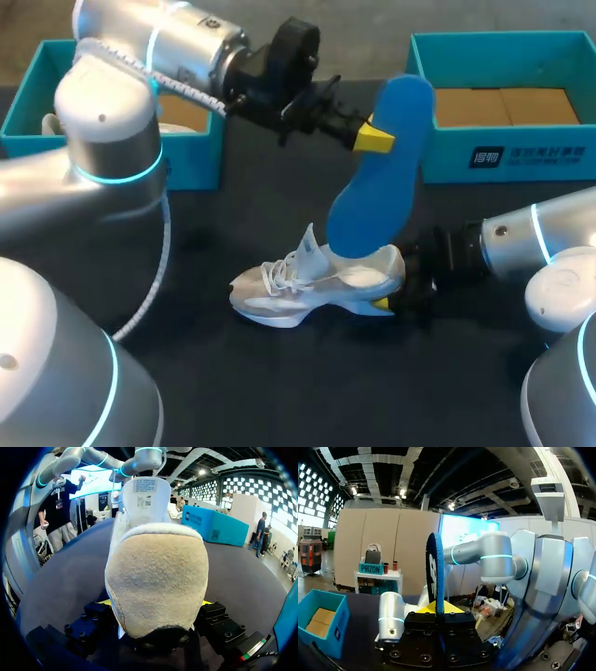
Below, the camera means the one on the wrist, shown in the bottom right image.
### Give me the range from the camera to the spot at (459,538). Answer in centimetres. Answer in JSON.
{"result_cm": 188.1}

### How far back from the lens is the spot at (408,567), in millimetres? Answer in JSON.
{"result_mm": 1977}

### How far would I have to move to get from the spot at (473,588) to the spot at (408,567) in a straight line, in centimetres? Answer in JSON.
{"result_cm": 176.4}

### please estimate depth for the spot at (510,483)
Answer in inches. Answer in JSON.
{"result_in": 151.4}

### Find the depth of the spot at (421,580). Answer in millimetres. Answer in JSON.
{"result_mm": 2093}

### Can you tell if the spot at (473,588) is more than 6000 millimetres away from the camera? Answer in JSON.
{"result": false}

